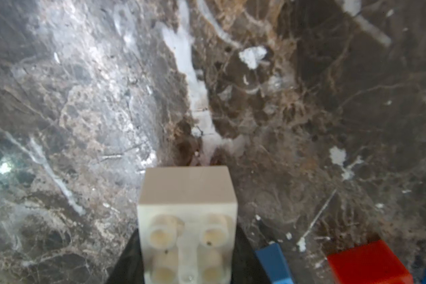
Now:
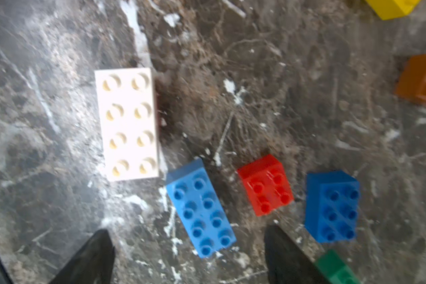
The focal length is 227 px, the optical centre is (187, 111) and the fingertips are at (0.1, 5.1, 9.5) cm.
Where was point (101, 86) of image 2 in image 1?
[152, 234]
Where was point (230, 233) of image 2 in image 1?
out of view
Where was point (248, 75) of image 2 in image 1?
[372, 141]
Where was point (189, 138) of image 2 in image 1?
[264, 221]
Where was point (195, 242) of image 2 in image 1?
out of view
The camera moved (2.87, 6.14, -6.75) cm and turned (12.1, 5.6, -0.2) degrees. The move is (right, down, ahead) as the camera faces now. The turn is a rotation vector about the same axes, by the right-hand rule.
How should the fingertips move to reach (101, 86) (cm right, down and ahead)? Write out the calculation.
Same point in image 1: (152, 234)
Lens distortion: small
With the camera's turn undone = (152, 234) rotated by (-12.1, -5.6, 0.2) degrees = (121, 309)
Shift in y = 309 - 86 = 223 px
Pixels from centre = 309 - 111 = 198 px
Depth = (focal length * move down - pixels from centre * move ahead) / shift = (227 * 6.14 - 198 * (-6.75)) / 223 = (1393.78 - (-1336.5)) / 223 = 2730.28 / 223 = 12.2 cm
Right of the camera = (x - centre x) * depth / focal length = (101 - 187) * 12.2 / 227 = -4.6 cm
Down from the camera = (y - centre y) * depth / focal length = (86 - 111) * 12.2 / 227 = -1.3 cm
Offset = (right, down, depth) - fingertips = (-4.6, -1.3, 12.2) - (0.1, 5.1, 9.5) = (-4.7, -6.4, 2.7) cm
Between the fingers? no
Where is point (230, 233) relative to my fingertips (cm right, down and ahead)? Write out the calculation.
Same point in image 1: out of view, so can't triangulate
Estimated depth: about 17.5 cm
Right of the camera: about 3.3 cm
Down from the camera: about 8.8 cm
Offset = (right, down, depth) - fingertips = (3.3, 8.8, 17.5) - (0.1, 5.1, 9.5) = (3.2, 3.7, 8.0) cm
Between the fingers? no
